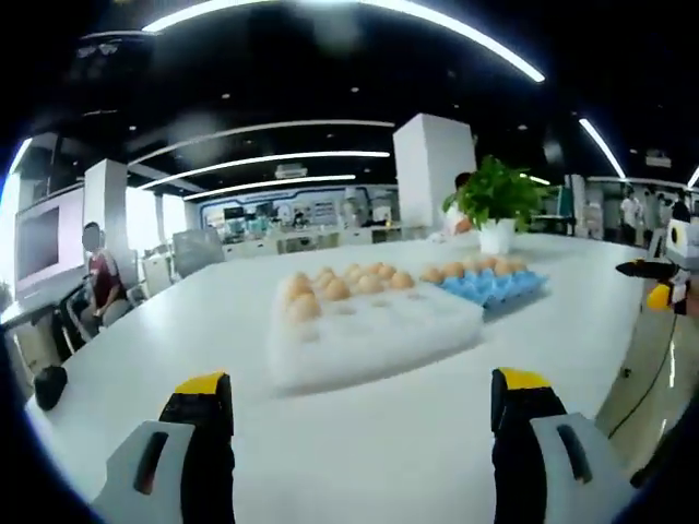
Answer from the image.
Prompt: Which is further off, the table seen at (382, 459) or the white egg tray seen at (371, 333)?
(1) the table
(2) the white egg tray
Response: (2) the white egg tray

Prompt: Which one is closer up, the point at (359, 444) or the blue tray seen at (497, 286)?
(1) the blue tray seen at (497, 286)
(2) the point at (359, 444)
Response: (2) the point at (359, 444)

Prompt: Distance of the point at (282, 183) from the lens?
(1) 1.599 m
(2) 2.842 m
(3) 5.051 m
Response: (3) 5.051 m

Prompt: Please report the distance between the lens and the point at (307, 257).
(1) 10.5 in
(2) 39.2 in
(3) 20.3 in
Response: (2) 39.2 in

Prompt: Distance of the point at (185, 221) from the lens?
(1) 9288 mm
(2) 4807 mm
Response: (2) 4807 mm

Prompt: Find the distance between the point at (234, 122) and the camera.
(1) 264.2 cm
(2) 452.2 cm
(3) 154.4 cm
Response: (1) 264.2 cm

